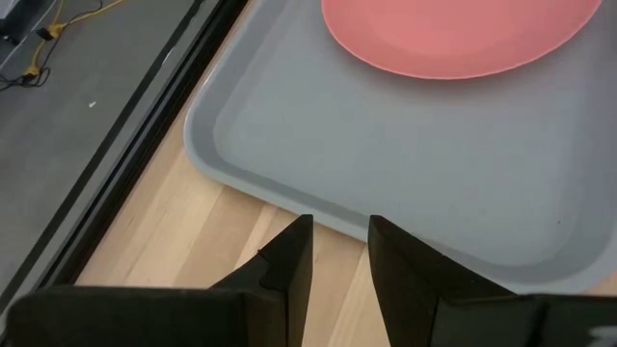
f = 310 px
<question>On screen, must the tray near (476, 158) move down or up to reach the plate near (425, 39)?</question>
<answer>up</answer>
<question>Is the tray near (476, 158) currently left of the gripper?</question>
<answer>Nope</answer>
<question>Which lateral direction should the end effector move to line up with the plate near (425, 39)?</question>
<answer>right</answer>
